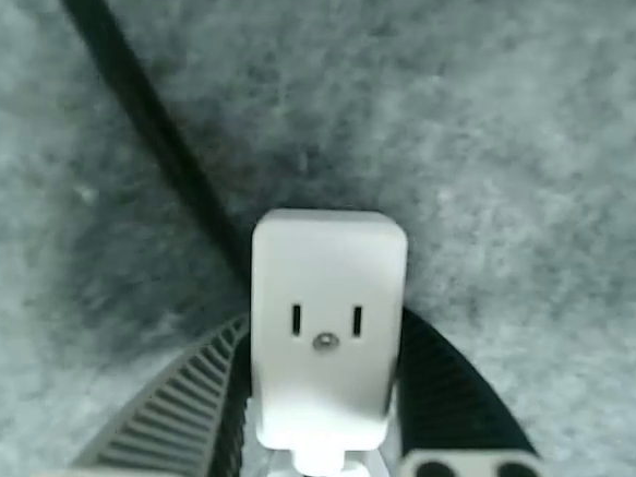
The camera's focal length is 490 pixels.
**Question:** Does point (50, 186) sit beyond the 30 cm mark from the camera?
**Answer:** Nope

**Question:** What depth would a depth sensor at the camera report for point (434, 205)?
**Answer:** 12.4 cm

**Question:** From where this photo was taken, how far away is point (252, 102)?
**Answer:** 12.0 cm

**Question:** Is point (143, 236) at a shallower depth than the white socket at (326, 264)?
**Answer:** Nope

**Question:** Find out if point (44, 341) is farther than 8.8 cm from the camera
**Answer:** Yep

